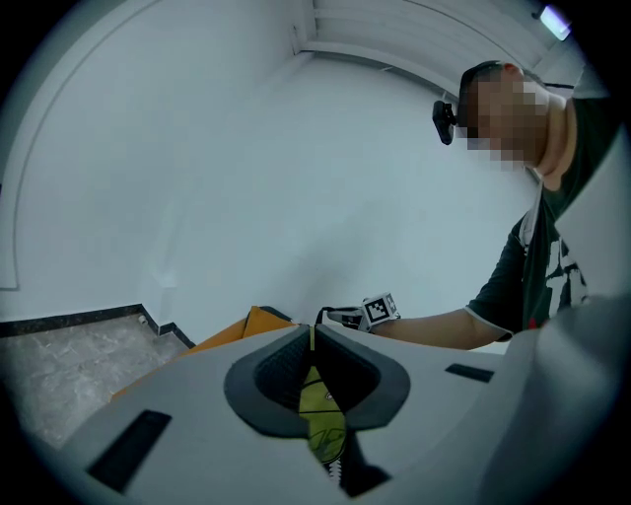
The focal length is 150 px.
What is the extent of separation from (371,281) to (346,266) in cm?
14.2

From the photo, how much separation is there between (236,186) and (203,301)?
0.707 m

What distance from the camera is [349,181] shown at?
711mm

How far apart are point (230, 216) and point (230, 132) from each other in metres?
0.624

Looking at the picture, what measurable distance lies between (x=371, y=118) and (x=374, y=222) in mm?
672

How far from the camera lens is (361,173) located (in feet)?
2.314

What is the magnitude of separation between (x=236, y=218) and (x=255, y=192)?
7.01 inches

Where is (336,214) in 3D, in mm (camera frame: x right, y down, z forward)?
(109, -183, 715)

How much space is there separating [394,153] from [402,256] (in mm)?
575

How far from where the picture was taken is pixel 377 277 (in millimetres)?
688

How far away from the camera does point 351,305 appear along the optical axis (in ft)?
2.281

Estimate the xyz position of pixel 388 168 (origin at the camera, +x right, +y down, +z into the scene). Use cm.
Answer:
(39.8, -44.8, 68.8)

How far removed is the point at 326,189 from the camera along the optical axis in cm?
72.2

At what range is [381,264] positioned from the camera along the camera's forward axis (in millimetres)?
688

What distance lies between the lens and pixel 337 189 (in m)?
0.717

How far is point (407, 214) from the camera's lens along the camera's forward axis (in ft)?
2.215

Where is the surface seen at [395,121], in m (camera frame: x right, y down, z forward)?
(0.501, -0.803, 0.675)

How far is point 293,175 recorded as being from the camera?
739mm
